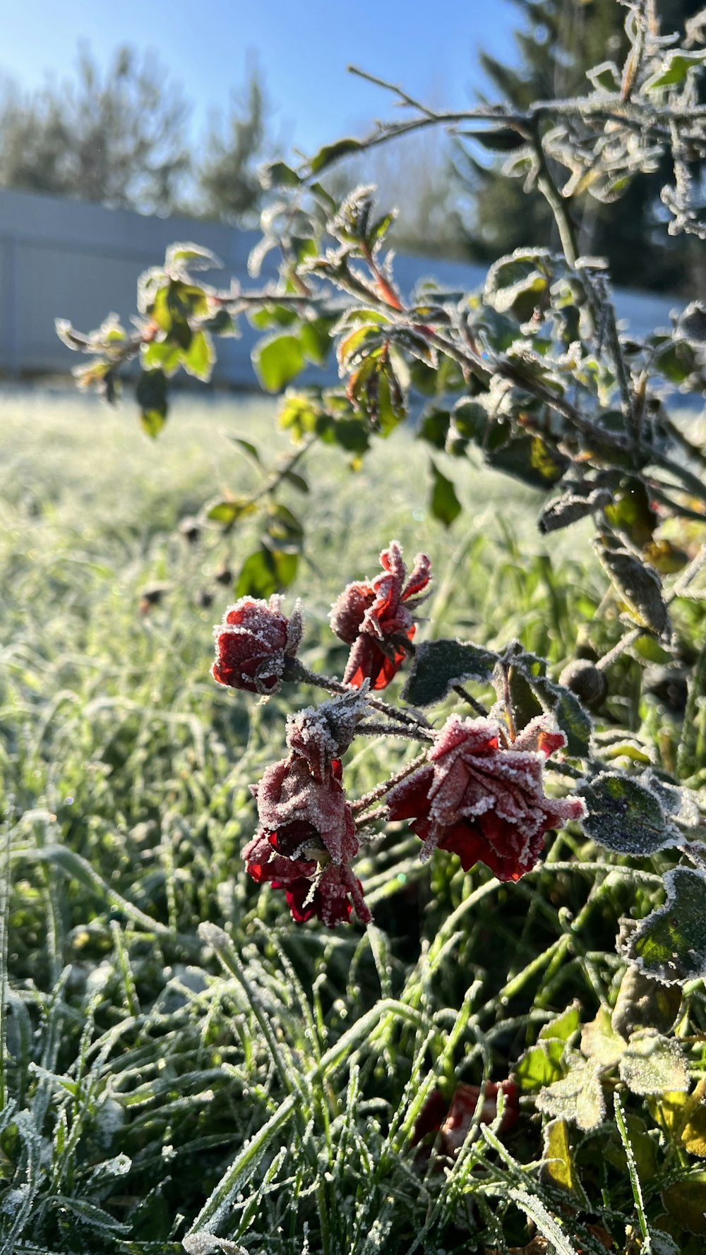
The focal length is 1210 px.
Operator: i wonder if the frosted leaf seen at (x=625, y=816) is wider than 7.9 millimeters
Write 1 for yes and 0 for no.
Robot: 1
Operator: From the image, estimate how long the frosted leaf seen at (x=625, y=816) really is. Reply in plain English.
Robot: close to 27 millimeters
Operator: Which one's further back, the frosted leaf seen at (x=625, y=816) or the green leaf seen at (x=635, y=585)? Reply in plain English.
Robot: I think the green leaf.
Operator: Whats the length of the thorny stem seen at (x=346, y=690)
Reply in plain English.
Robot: I'd say 39 millimeters.
